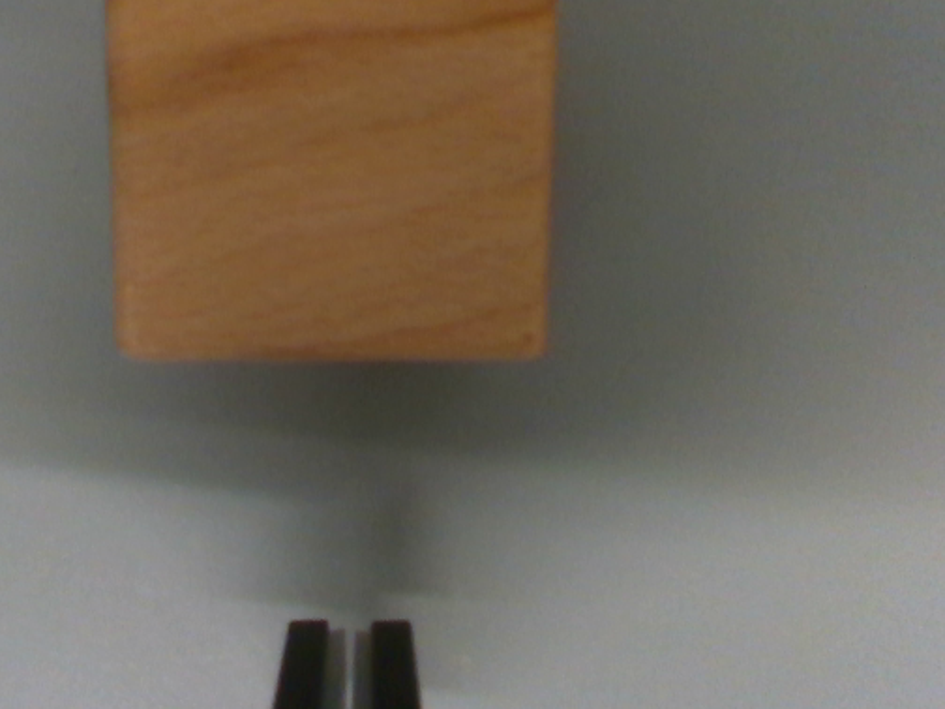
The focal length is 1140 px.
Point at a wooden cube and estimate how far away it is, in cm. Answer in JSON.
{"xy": [330, 85], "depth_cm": 11.3}
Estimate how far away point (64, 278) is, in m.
0.155
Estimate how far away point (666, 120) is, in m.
0.156
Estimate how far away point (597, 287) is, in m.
0.157
